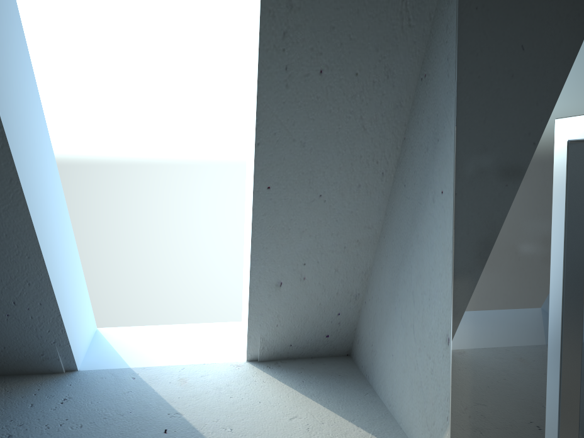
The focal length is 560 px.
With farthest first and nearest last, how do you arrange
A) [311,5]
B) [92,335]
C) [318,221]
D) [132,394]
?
[92,335] > [132,394] > [318,221] > [311,5]

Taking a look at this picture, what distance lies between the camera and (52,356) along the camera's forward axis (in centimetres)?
214

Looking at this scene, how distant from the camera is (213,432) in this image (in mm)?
1707

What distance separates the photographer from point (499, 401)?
3.64ft

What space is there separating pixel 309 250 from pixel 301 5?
85 cm

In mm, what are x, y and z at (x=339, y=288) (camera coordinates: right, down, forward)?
(177, 258, 2075)

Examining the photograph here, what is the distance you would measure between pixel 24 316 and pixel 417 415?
54.1 inches

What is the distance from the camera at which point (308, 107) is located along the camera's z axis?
154 cm

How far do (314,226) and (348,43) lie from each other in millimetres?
640

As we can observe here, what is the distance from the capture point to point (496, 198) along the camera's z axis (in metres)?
1.10

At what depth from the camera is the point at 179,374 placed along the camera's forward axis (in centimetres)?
218

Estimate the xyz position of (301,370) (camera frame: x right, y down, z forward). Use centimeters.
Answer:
(4, 60, 221)

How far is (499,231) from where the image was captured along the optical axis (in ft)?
3.60

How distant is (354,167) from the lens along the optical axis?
66.8 inches

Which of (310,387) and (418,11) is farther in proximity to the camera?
(310,387)

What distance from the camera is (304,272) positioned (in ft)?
6.54

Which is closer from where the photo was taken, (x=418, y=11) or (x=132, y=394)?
(x=418, y=11)

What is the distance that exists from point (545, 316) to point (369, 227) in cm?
95

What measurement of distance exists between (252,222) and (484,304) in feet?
2.78

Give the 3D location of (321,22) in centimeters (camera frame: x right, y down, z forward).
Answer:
(7, -49, 138)

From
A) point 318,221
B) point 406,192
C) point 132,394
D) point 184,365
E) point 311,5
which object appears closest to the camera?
point 311,5

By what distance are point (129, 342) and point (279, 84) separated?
149 cm

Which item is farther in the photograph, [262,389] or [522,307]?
[262,389]
